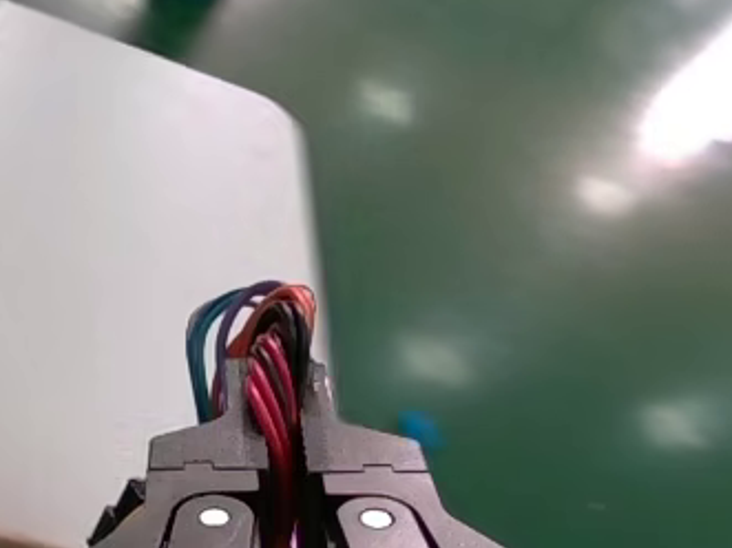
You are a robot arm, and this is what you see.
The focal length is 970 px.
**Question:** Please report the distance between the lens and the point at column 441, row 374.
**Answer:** around 2.184 meters

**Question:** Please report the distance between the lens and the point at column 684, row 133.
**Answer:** around 3.527 meters

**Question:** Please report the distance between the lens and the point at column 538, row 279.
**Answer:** around 2.595 meters

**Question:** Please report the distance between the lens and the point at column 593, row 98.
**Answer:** around 3.327 meters

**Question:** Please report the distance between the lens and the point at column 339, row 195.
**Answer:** around 2.342 meters

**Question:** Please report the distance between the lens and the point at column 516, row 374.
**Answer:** around 2.327 meters

